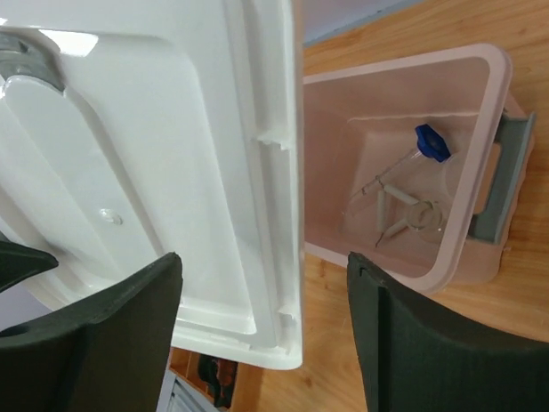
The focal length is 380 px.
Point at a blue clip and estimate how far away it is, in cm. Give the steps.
Pixel: (431, 142)
Edge pixels: (415, 129), (446, 160)
Size in the image = sqrt((446 - 415)**2 + (160 - 129)**2) = 44 px
Real size ~ 5.1 cm
Depth = focal length * real size / size in the image = 380 * 5.1 / 44 = 44.0 cm
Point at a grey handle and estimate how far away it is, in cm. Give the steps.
Pixel: (514, 128)
Edge pixels: (484, 241), (519, 118)
Size in the image = sqrt((519 - 484)**2 + (241 - 118)**2) = 128 px
Real size ~ 10.1 cm
Depth = focal length * real size / size in the image = 380 * 10.1 / 128 = 30.0 cm
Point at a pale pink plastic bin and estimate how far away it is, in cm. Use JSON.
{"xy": [441, 88], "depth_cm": 38.8}
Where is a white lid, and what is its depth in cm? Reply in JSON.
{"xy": [114, 171], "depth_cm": 16.9}
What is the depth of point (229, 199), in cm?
15.4
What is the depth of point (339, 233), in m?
0.577
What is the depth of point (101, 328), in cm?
8.0
